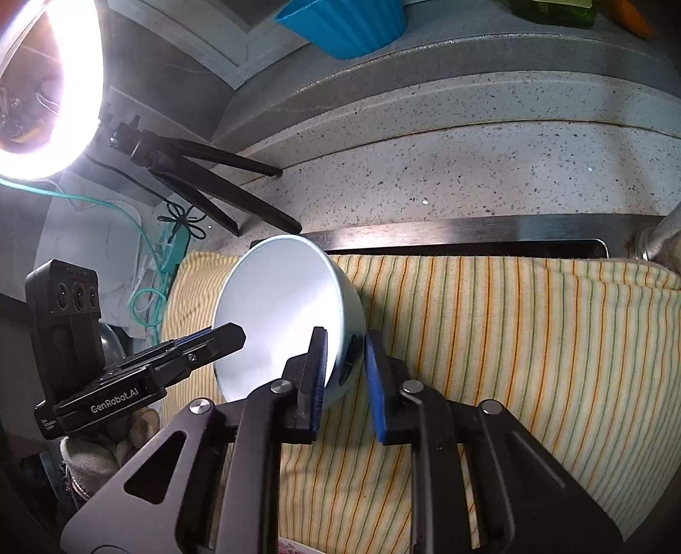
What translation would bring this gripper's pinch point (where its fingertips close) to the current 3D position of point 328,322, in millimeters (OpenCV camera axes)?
(-9, -5, 29)

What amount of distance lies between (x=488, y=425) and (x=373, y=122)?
0.793ft

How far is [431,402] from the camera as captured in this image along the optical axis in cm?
7.0

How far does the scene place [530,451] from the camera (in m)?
0.043

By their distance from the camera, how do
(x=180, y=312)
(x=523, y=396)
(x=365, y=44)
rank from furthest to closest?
(x=180, y=312) > (x=365, y=44) > (x=523, y=396)

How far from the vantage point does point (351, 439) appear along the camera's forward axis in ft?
0.487

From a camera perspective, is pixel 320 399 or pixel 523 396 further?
pixel 523 396

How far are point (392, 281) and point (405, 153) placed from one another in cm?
13.0

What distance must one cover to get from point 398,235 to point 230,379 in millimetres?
160

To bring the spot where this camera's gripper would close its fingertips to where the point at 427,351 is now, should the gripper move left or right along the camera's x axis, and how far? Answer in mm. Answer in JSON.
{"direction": "right", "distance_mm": 48}

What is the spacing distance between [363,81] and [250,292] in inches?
7.60

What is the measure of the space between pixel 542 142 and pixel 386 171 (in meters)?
0.148

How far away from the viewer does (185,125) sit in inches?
9.77

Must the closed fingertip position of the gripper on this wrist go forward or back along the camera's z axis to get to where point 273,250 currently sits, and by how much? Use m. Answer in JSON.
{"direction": "forward", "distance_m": 0.031}

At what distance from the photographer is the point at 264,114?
9.17 inches

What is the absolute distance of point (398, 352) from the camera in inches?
5.94

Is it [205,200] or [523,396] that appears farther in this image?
[205,200]

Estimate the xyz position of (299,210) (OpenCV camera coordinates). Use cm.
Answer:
(-4.5, -6.4, 27.6)

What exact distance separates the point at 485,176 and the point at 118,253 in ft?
2.182

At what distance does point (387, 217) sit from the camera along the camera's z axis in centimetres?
21.6

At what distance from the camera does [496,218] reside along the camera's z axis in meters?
0.164

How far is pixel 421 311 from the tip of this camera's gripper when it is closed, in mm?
53

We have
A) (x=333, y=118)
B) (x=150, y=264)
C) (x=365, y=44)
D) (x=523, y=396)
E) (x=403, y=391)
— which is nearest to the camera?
(x=403, y=391)

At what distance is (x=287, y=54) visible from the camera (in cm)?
24.5

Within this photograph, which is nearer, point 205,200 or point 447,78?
point 447,78

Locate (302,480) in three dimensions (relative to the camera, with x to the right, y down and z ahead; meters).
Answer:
(-0.031, 0.166, 0.156)

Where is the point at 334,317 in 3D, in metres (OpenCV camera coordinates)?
(-0.004, 0.029, 0.156)
